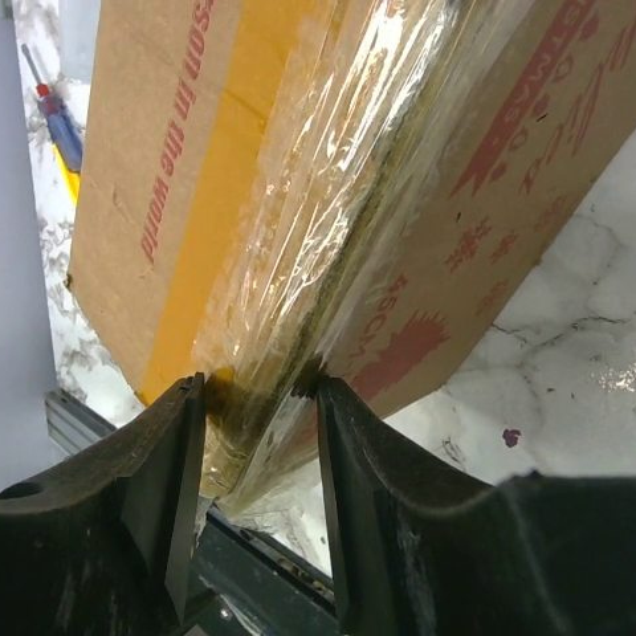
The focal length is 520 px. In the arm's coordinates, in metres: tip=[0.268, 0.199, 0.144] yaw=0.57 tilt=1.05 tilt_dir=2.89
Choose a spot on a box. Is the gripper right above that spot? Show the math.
Box: pixel (326, 184)
Where the gripper would land: (264, 389)
Gap right in the image ≈ 0.036 m
Gap up in the image ≈ 0.054 m
Image right, in the arm's axes = (cos(yaw), sin(yaw)) = (cos(0.57), sin(0.57)) = (0.842, 0.540)
Image up, in the arm's axes = (-sin(yaw), cos(yaw)) = (-0.540, 0.842)
Move = gap right × image right + gap up × image up = 0.036 × (0.842, 0.540) + 0.054 × (-0.540, 0.842) = (0.001, 0.065) m
Goal = tip + move = (0.268, 0.199) + (0.001, 0.065) = (0.269, 0.264) m
Length of the move = √(0.001² + 0.065²) = 0.065 m
Lined up (within 0.02 m)? 0.065 ≥ 0.02, so no
